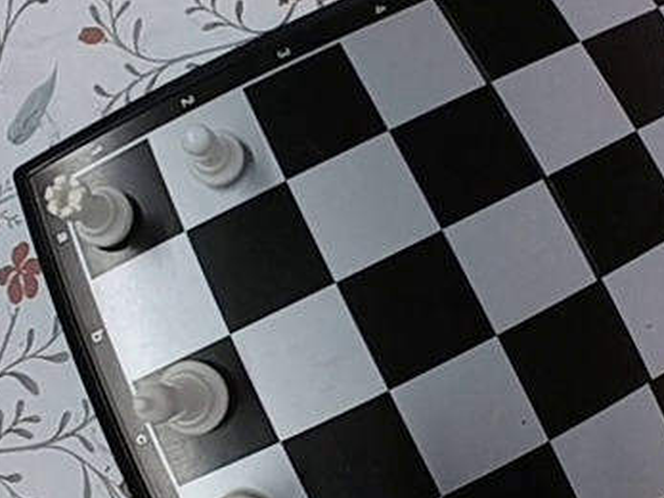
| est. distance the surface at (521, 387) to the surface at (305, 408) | 6 cm |
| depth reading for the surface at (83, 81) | 21 cm |
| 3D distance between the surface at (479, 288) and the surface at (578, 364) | 3 cm |
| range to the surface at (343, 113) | 18 cm |
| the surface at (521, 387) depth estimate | 16 cm |
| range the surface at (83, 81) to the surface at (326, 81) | 9 cm |
